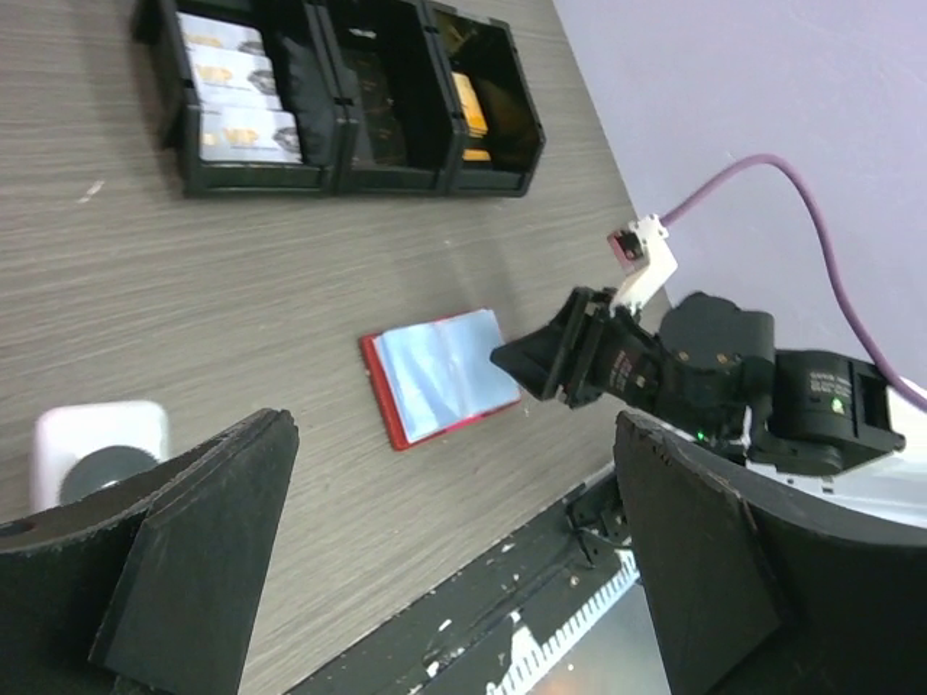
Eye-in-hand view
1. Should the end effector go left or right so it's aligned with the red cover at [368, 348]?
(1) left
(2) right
(1) left
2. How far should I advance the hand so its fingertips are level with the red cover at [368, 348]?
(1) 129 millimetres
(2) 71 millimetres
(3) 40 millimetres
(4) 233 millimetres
(4) 233 millimetres
